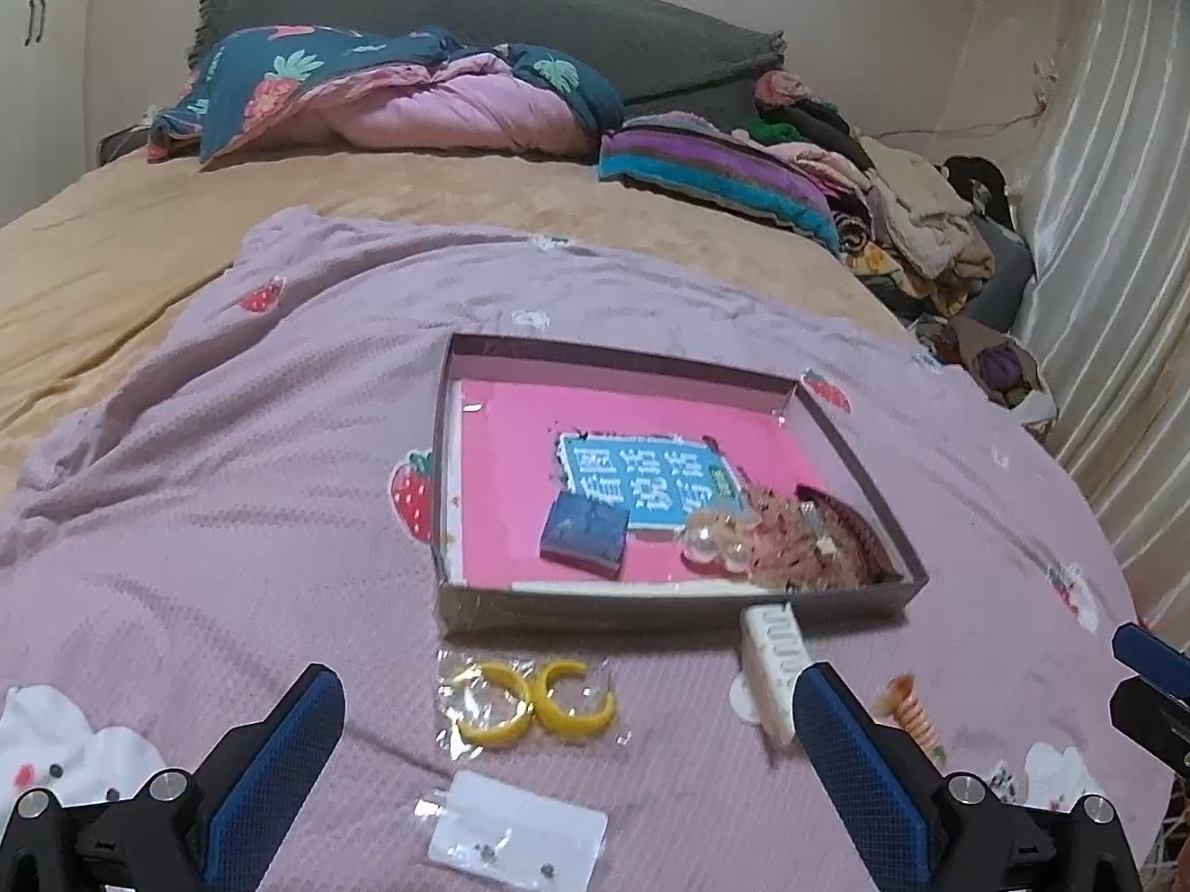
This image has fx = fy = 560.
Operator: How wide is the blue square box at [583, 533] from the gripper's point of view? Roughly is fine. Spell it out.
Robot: Four centimetres
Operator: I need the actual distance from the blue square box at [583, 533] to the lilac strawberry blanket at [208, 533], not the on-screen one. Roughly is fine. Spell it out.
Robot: Twenty-one centimetres
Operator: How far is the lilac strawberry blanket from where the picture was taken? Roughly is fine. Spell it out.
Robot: Twenty-six centimetres
